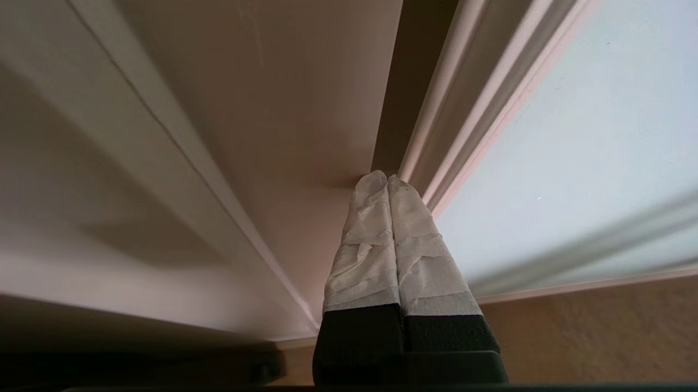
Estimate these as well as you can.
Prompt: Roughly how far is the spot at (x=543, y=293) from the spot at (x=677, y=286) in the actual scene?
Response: 36.3cm

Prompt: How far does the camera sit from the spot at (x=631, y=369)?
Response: 80.7cm

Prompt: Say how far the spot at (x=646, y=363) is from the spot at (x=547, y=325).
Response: 23.2cm

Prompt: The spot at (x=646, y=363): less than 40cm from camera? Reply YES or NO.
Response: NO

